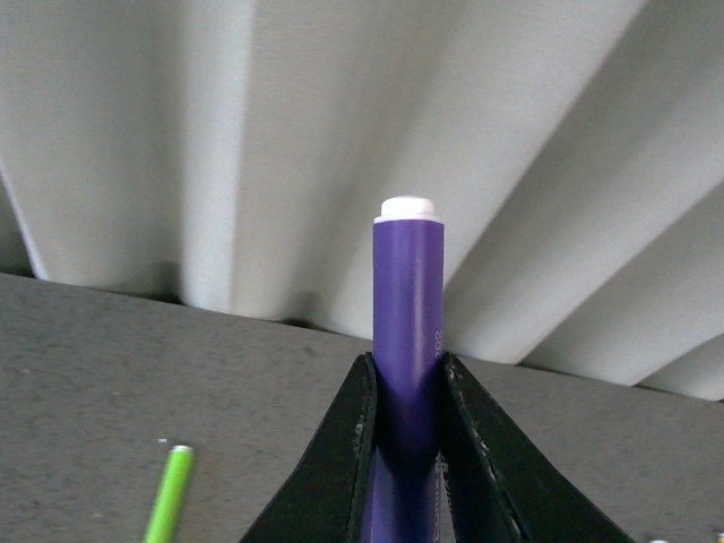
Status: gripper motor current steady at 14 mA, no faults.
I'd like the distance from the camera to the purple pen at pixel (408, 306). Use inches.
3.6
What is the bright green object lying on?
The speckled grey surface
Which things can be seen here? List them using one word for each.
Pen, gripper, stick, surface, fabric
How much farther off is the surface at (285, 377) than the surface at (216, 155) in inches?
4.8
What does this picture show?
A black gripper holds a purple pen-like cylinder with a white end above a speckled grey surface, with a green stick-like object lying nearby and pale draped fabric behind.
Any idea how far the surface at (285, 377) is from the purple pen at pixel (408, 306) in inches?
14.1
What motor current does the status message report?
The reported motor current is 14 mA.
